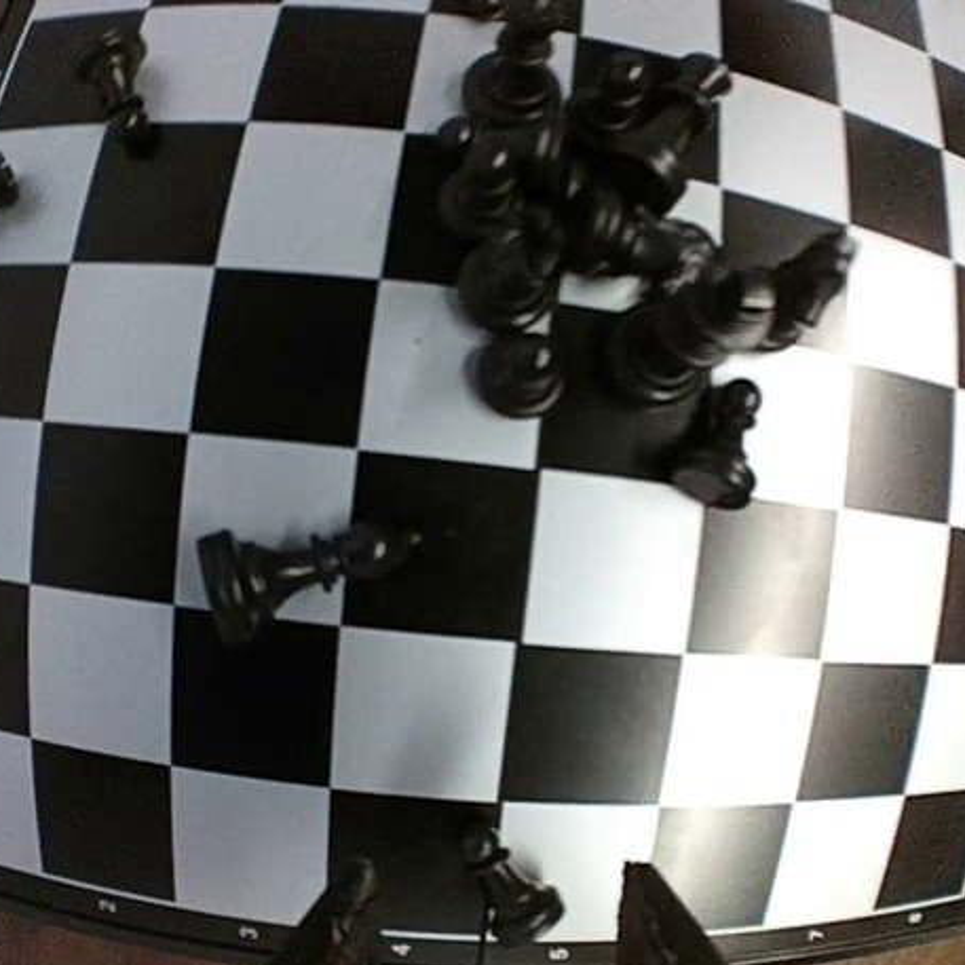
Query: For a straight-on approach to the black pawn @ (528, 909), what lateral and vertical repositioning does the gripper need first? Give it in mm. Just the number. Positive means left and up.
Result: [-5, -32]
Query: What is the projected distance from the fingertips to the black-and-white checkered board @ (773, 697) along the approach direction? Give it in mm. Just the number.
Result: 46
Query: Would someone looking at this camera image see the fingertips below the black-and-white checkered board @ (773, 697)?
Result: yes
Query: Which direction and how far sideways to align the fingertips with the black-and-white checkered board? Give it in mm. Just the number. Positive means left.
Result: -55
